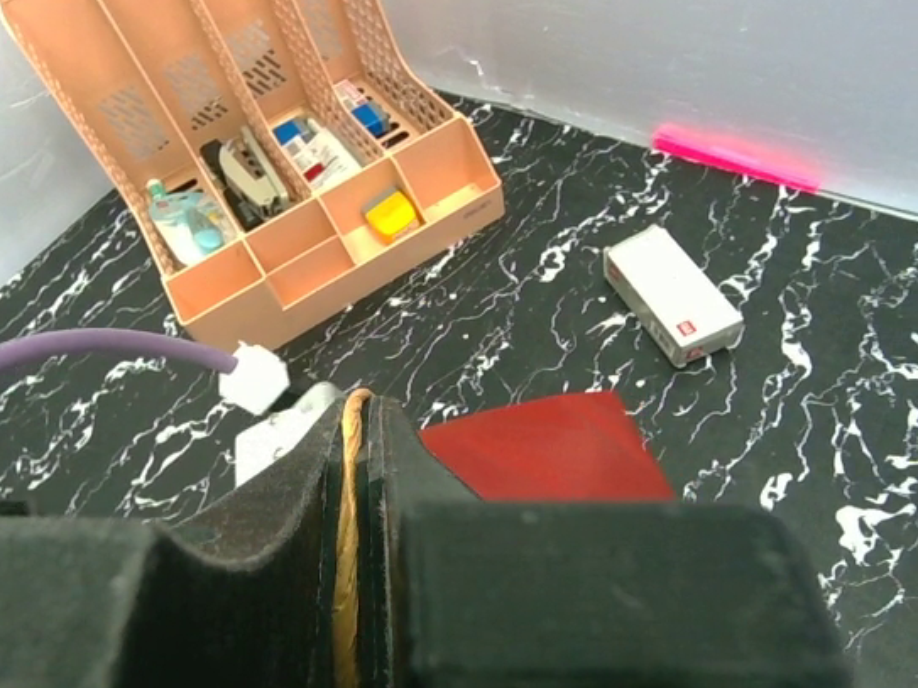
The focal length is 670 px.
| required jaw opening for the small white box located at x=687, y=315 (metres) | 0.061 |
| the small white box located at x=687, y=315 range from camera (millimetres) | 521 |
